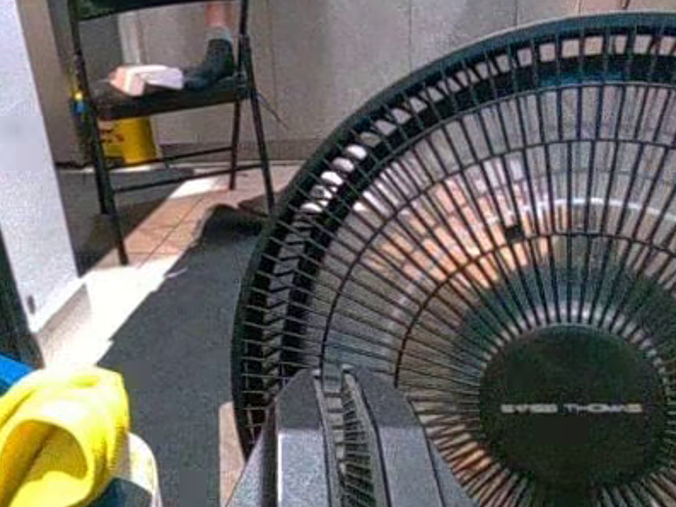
Is the spot at pixel (16, 255) farther from the camera than the spot at pixel (482, 159)? True or false?
True
Is the spot at pixel (9, 52) farther from the camera than the spot at pixel (241, 407)? True or false?
True
Is the spot at pixel (60, 335) farther from the camera than the spot at pixel (634, 135)? True or false?
True
I want to know how far the spot at pixel (641, 345) is from the camera. I need it in millimetres.
322
Quick check: how far is the spot at pixel (16, 255) from the spot at pixel (482, 159) in millimetres?
1045
